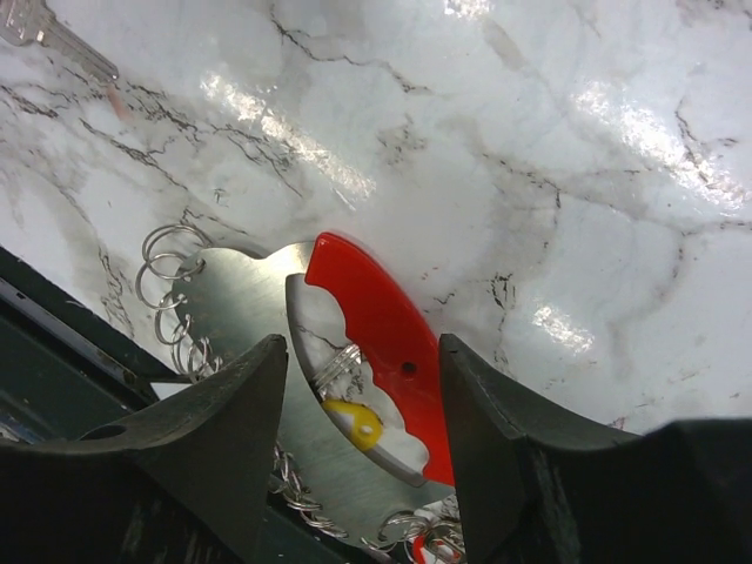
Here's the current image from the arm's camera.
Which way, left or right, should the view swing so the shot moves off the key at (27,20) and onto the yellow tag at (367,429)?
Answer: right
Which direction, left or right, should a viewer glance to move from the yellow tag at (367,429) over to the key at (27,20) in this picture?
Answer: left
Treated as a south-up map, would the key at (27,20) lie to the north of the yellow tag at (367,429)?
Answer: no
